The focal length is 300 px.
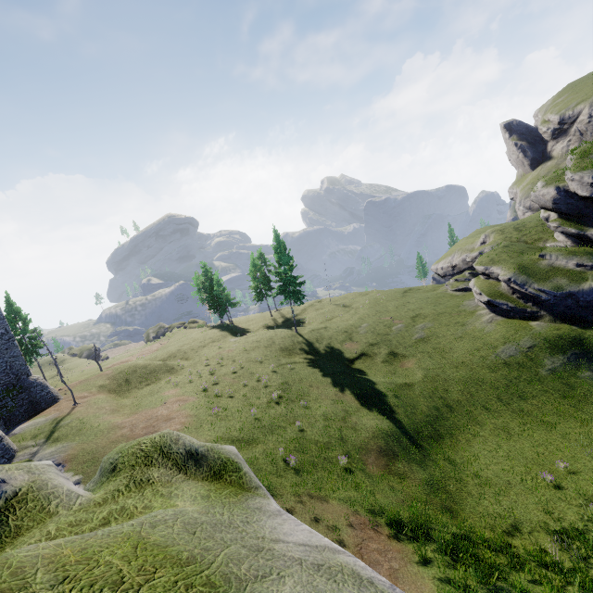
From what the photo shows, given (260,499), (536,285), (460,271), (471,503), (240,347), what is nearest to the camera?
(260,499)

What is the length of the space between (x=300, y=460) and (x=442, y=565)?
876 centimetres

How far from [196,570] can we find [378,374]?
31.2 metres

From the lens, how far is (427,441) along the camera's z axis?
22188mm

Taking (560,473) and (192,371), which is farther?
(192,371)

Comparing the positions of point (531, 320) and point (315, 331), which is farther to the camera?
point (315, 331)

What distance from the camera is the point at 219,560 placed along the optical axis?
1855mm

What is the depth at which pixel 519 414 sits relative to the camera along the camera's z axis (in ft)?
74.7

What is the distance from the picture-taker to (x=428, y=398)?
26250 millimetres

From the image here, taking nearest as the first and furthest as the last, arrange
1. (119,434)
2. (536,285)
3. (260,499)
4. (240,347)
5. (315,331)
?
1. (260,499)
2. (119,434)
3. (536,285)
4. (240,347)
5. (315,331)

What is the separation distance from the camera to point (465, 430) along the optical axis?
75.5 ft

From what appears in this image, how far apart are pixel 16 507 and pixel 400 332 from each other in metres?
38.3

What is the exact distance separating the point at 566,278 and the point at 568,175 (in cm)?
978

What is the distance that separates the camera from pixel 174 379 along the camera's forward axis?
3322 cm

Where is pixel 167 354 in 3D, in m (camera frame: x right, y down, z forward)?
(-19.03, 8.53, 43.66)

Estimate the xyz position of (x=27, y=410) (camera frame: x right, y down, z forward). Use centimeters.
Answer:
(-2613, 1102, 2878)

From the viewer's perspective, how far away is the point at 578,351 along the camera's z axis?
2512 centimetres

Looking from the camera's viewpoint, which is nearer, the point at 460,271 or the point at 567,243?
the point at 567,243

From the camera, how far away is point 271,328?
52.9m

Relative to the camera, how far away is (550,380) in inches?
950

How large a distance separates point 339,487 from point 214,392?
1459 cm

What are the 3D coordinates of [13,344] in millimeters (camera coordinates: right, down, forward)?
(-27984, 4717, 29312)

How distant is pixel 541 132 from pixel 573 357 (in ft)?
166
